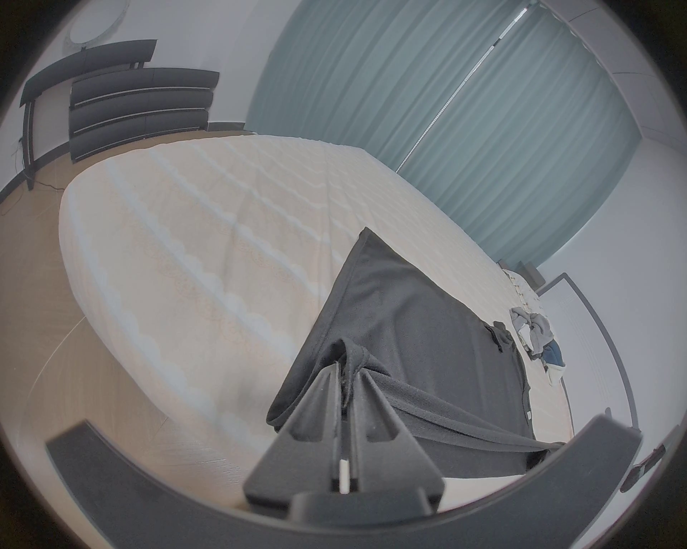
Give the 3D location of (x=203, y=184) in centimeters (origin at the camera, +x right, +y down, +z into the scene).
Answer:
(-19.8, -12.8, 21.0)

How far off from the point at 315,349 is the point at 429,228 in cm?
63.9

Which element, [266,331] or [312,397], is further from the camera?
[266,331]

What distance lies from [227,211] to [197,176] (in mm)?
99

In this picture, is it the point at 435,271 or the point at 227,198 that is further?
the point at 435,271

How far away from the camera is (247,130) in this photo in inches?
65.04

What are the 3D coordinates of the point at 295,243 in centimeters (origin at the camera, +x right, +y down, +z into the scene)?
(-6.0, -4.0, 23.3)

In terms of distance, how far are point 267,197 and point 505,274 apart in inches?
69.23

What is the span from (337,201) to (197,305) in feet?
1.054

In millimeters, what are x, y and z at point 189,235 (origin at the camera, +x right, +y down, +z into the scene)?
(-161, -41, 159)

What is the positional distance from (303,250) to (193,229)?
0.435 ft

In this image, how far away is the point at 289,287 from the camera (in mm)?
189

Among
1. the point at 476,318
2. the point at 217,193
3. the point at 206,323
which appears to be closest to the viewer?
the point at 206,323

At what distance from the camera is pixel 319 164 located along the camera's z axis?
47.3cm

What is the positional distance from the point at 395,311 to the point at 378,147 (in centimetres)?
156.6

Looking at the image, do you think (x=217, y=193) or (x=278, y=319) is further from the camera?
(x=217, y=193)

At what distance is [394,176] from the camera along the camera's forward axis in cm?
103.7

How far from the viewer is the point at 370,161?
3.212 feet

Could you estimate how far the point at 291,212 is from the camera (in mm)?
270

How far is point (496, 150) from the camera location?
1.009 m

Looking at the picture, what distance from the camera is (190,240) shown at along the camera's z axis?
15.7cm

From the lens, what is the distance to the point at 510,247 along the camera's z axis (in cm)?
139.2

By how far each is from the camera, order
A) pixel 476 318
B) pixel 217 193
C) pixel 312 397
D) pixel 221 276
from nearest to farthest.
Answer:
pixel 312 397, pixel 221 276, pixel 217 193, pixel 476 318
